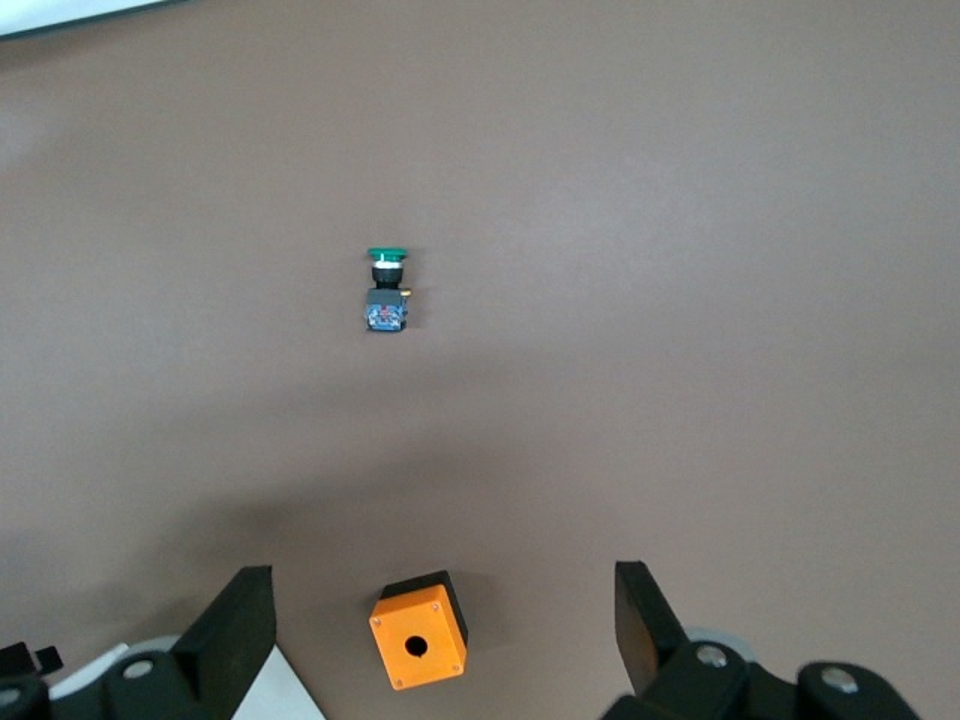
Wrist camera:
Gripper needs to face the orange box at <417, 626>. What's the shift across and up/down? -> The sideways and vertical offset from the gripper's axis to the orange box at <417, 626> is 0.049 metres to the left and 0.236 metres down.
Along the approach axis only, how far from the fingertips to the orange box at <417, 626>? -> Counting only the direction the gripper points, the orange box at <417, 626> is ahead of the jaw tips by 0.364 metres.
